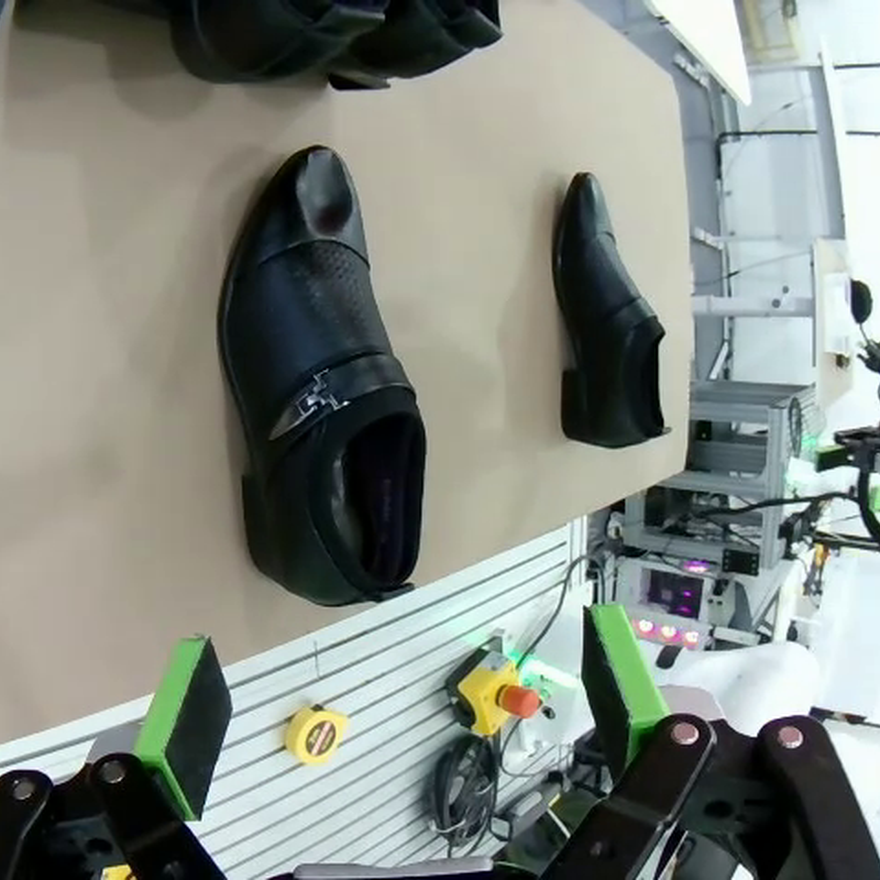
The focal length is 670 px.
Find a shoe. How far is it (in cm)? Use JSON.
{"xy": [323, 393], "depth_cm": 34.5}
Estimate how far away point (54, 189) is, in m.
0.293
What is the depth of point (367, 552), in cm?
38.1
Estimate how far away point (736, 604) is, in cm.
257.0
